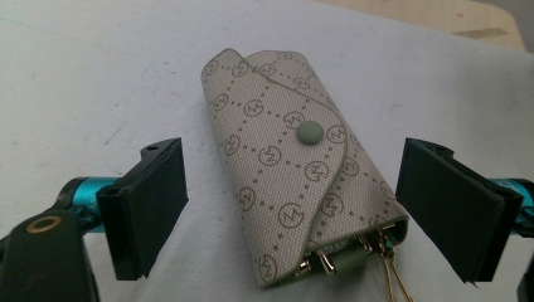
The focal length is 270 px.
Question: open gripper how much for the beige monogrammed key pouch? Measure in cm.
Answer: 5.5 cm, roughly.

Question: How far off is the beige monogrammed key pouch from whoever took this picture? Measure in cm.
Answer: 9.2 cm.

